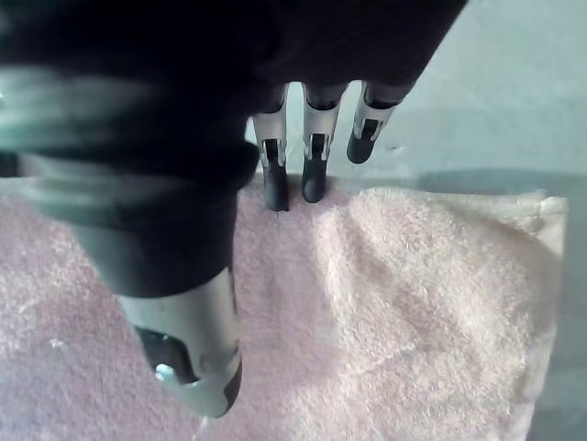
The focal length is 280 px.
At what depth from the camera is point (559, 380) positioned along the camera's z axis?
0.543 feet

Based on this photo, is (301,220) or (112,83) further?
(301,220)

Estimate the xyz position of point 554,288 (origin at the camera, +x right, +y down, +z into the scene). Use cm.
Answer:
(16.7, 3.6, 16.7)

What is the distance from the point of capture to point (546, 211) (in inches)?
6.57

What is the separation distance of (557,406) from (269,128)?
0.789ft

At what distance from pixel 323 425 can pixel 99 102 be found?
17.5 centimetres

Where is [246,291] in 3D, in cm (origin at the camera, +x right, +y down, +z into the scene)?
(-2.3, 3.6, 16.5)

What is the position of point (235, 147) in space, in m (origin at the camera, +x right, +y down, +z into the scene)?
(-0.010, -0.017, 0.056)

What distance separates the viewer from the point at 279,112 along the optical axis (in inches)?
4.87

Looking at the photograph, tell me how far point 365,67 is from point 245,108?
3.3 cm

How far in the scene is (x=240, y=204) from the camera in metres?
0.174

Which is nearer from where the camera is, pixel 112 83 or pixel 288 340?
pixel 112 83

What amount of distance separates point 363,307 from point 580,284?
0.142 meters

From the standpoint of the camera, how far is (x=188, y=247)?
2.25 inches

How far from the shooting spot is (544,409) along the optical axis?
16.2 centimetres

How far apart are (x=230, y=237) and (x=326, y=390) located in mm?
129

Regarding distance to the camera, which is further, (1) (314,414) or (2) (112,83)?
(1) (314,414)

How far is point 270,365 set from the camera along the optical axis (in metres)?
0.158

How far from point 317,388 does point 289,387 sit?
0.016 m

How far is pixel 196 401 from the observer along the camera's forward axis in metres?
0.080

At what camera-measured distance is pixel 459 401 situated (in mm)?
151
